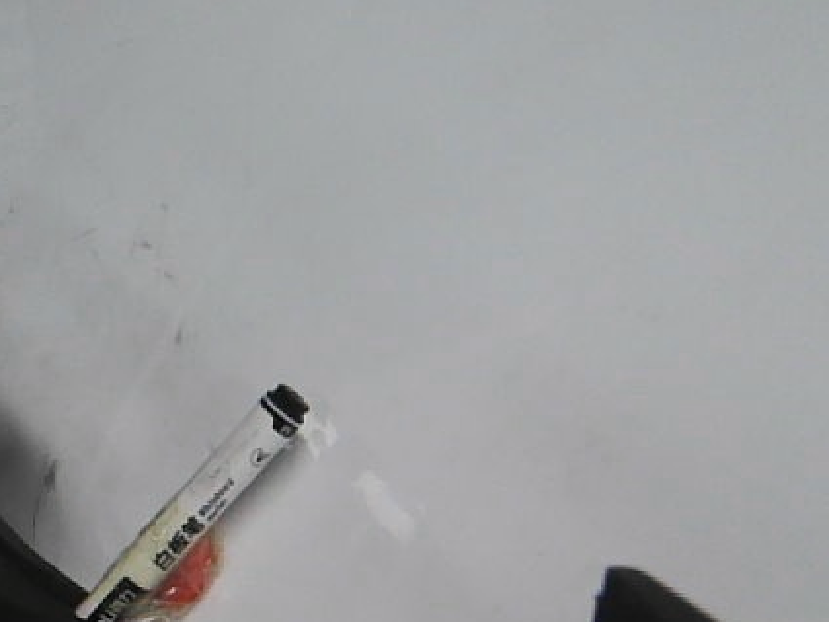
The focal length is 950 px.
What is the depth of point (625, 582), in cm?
11.0
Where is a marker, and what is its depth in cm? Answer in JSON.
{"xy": [266, 429], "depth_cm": 29.6}
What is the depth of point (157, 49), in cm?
43.0
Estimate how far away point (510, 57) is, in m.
0.326
